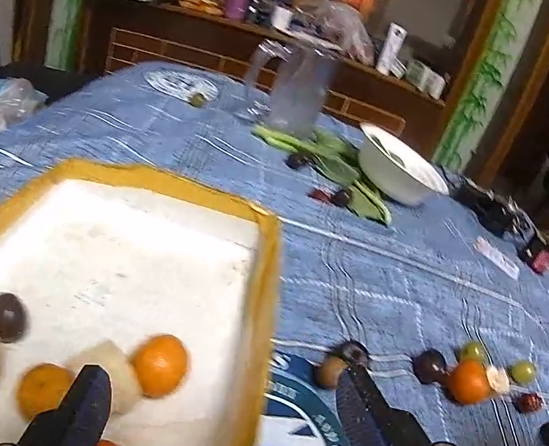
30 centimetres — is pixel (312, 140) closer than that to the camera? Answer in JSON.
=> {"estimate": false}
8 centimetres — is pixel (255, 394) closer than that to the camera? Answer in JSON.
=> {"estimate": false}
31 centimetres — is pixel (39, 279) closer than that to the camera? Answer in JSON.
=> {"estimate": true}
200 centimetres — is pixel (528, 200) closer than that to the camera? Answer in JSON.
=> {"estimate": false}
60 centimetres — is pixel (388, 329) closer than that to the camera? Answer in JSON.
=> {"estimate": true}
300 centimetres — is pixel (516, 114) closer than that to the camera? Answer in JSON.
=> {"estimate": true}
Checking: how far is pixel (119, 252) from pixel (516, 114), in cm? Answer in JSON.
=> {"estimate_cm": 136.7}
